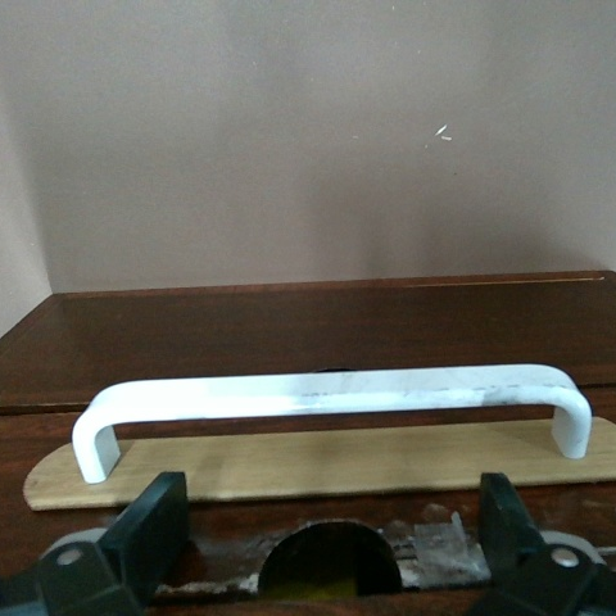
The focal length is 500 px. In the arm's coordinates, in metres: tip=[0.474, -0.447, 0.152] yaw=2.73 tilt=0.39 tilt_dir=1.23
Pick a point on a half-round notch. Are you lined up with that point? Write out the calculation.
Half-round notch: pixel (324, 571)
Going straight down, the gripper lands at: (333, 501)
Gap right in the picture ≈ -0.002 m
Gap up in the picture ≈ 0.002 m
Picture right, in the arm's axes = (cos(yaw), sin(yaw)) = (cos(2.73), sin(2.73)) = (-0.916, 0.400)
Picture up, in the arm's axes = (-sin(yaw), cos(yaw)) = (-0.400, -0.916)
Move = gap right * picture right + gap up * picture up = -0.002 * (-0.916, 0.400) + 0.002 * (-0.400, -0.916) = (0.001, -0.003) m
Target = tip + move = (0.474, -0.447) + (0.001, -0.003) = (0.475, -0.450) m
Length of the move = sqrt(0.001^2 + (-0.003)^2) = 0.003 m
Lined up (within 0.02 m)? 0.003 < 0.02, so yes
